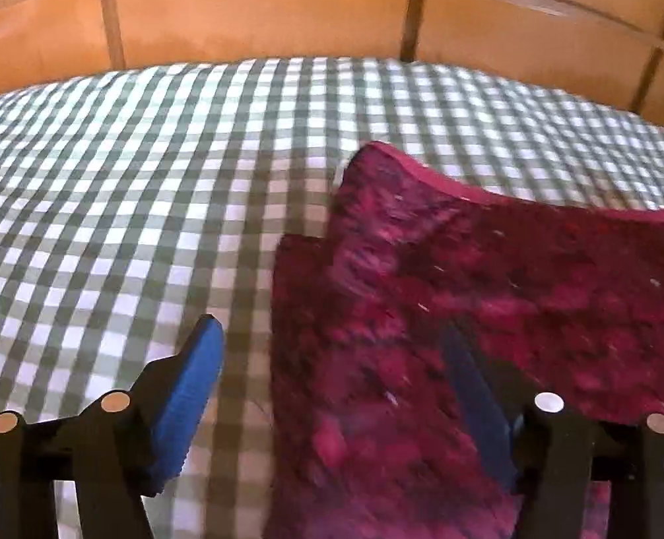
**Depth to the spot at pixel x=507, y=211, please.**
22.4 cm from the camera.

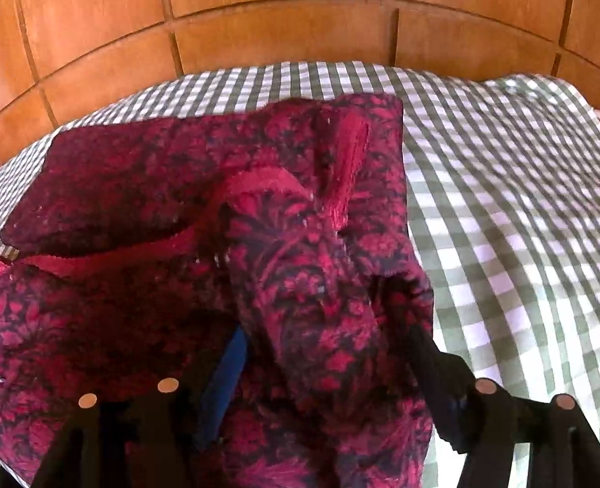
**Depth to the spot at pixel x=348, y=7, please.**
39.5 cm from the camera.

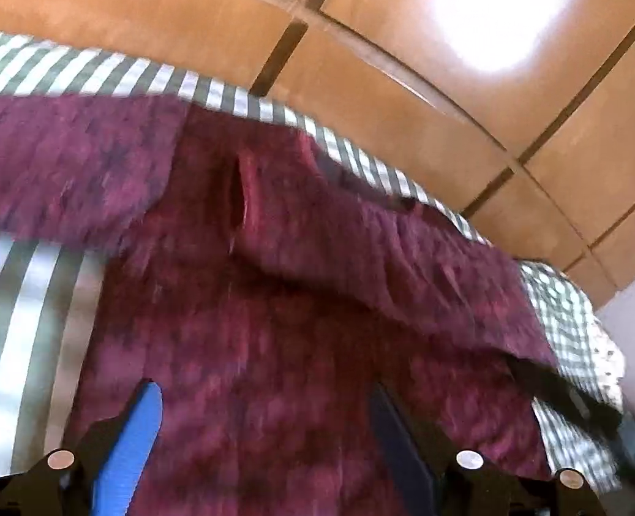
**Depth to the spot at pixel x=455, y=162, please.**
54.3 cm from the camera.

